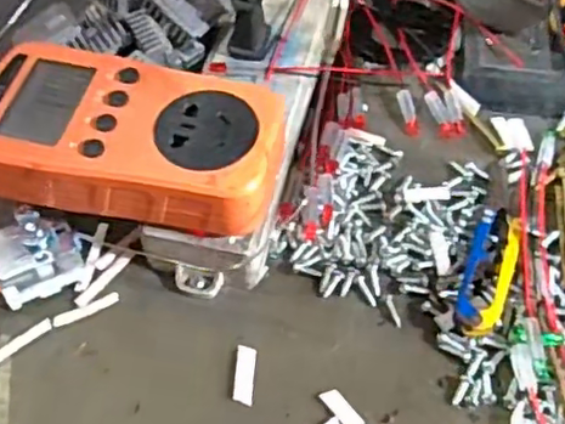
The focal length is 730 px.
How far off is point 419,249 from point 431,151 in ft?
0.201

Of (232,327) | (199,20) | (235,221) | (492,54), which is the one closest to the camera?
(235,221)

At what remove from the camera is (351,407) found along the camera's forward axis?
11.82 inches

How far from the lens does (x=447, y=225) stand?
0.347 m

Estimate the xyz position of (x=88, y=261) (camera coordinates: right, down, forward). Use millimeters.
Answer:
(-89, 23, 332)

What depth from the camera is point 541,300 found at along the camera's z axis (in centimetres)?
32.3

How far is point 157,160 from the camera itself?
28.4 cm

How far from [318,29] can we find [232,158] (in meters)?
0.122

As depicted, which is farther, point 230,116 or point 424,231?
point 424,231

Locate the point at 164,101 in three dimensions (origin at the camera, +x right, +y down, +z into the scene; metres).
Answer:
(-0.049, -0.046, 0.301)

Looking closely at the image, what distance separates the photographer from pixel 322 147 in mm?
362

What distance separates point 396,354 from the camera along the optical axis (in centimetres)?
31.5

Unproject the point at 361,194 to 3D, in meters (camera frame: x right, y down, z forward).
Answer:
(0.038, -0.008, 0.355)

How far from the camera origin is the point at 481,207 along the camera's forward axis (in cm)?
35.2

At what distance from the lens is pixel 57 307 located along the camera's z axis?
0.321m

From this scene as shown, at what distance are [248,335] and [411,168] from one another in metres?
0.122

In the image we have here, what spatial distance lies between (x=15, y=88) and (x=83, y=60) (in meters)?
0.031

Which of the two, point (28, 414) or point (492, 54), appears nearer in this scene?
point (28, 414)

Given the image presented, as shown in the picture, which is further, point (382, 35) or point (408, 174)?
point (382, 35)

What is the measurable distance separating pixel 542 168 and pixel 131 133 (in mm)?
205

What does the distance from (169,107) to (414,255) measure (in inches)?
5.16

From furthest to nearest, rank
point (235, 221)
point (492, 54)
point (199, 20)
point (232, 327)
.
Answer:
point (492, 54), point (199, 20), point (232, 327), point (235, 221)

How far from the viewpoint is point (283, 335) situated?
0.316 metres
